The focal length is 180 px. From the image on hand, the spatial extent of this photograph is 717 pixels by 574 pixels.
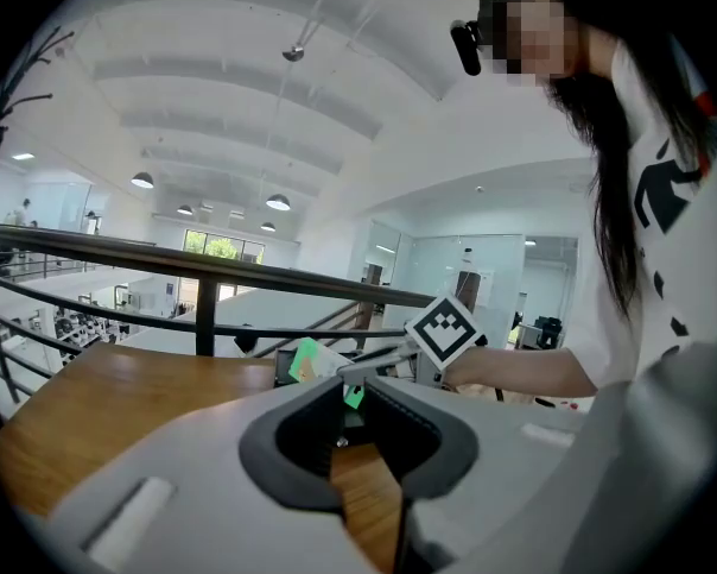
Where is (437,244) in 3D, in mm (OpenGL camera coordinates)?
(1762, 955, -3774)

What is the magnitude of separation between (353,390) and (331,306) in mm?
2175

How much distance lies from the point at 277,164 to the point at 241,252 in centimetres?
313.4

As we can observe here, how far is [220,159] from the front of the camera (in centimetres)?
330.3

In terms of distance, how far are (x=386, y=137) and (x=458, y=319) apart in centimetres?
341.1

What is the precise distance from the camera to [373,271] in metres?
2.542

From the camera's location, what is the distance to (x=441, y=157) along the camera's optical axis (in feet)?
5.225

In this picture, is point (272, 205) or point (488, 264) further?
point (272, 205)

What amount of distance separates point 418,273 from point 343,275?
180.5cm

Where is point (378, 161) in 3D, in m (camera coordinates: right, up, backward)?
(0.329, 2.064, -2.584)

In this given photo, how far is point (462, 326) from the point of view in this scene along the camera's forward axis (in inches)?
7.06

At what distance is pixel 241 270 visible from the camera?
49.6 centimetres

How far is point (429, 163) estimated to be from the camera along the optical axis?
173.2 centimetres

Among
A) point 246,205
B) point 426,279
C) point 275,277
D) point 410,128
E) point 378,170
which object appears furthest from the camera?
point 246,205

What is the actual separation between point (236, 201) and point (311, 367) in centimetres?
656.5

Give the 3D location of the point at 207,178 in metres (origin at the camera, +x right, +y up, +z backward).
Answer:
(-4.357, 3.155, -3.774)

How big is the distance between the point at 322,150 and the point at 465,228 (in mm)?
3412

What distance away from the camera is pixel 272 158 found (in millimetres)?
3394

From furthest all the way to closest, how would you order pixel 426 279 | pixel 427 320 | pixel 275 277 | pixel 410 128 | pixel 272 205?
pixel 426 279
pixel 272 205
pixel 410 128
pixel 275 277
pixel 427 320

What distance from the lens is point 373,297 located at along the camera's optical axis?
0.808 metres

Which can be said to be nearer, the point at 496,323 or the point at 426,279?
the point at 496,323

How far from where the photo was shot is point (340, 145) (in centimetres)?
308.2
